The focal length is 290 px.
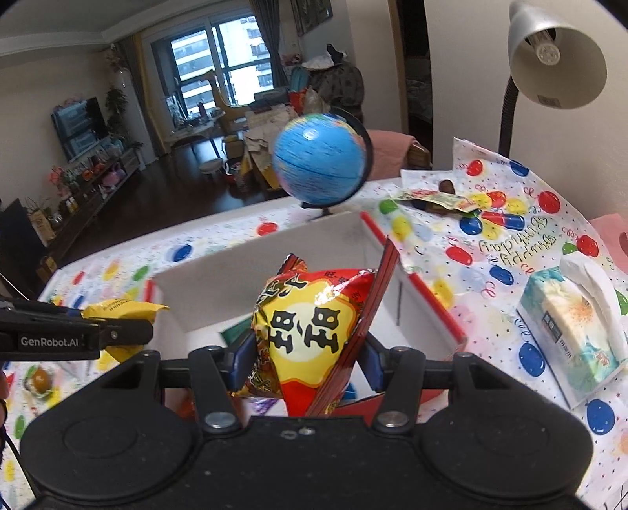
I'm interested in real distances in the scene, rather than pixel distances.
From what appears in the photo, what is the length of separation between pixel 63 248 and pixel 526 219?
3.097m

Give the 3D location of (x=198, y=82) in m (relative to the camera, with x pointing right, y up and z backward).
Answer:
(-1.763, 2.979, -3.796)

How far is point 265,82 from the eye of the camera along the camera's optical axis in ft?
13.068

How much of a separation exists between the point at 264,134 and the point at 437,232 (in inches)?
63.80

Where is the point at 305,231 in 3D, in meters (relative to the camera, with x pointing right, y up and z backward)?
(-0.003, 0.043, -0.346)

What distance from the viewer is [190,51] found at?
3.420 m

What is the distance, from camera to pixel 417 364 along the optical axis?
0.084m

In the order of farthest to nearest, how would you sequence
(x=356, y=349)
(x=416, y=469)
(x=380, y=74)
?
(x=380, y=74), (x=356, y=349), (x=416, y=469)

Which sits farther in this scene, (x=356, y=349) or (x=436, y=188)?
(x=436, y=188)

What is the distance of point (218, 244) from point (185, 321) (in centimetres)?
20.5

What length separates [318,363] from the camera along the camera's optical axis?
11.1cm

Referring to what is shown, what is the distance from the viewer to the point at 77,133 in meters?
2.567

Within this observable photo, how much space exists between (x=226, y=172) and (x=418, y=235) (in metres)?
2.502

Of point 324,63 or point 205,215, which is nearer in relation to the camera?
point 324,63

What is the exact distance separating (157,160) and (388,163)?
4.400 m

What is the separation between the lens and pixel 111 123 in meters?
3.214

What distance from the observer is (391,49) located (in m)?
1.530

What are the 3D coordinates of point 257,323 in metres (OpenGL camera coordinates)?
(-0.023, -0.025, -0.128)

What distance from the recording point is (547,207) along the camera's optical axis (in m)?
0.373

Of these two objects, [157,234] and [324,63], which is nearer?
[157,234]

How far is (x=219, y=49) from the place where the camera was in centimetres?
350.7

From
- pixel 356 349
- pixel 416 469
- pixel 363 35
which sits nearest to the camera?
pixel 416 469

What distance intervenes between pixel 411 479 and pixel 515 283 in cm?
40.4
